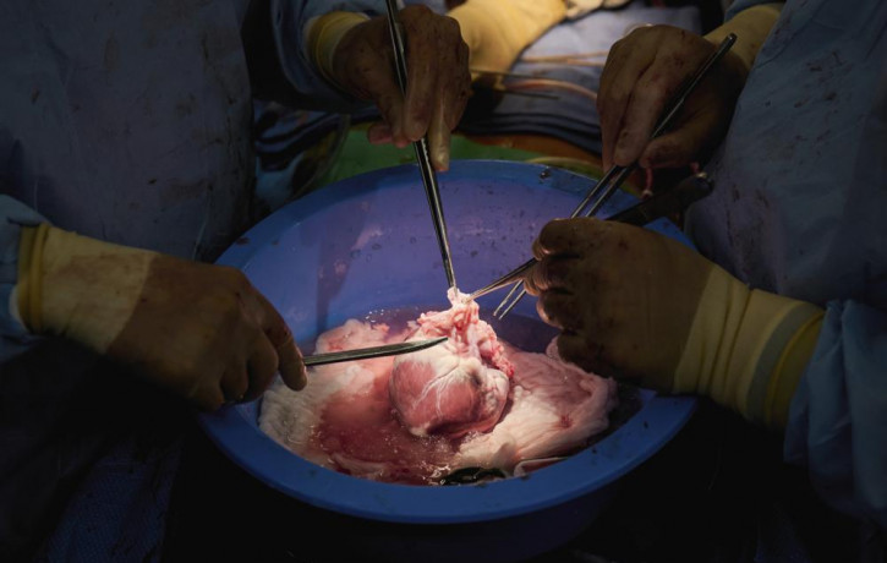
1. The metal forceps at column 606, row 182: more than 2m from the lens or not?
no
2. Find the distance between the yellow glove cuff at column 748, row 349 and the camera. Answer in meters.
0.684m
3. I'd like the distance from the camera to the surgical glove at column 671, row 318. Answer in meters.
0.704m
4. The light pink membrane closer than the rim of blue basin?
no
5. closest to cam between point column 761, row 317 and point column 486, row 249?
point column 761, row 317
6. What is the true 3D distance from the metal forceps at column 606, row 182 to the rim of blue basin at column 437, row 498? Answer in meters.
0.313m
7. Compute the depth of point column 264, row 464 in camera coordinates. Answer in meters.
0.666m
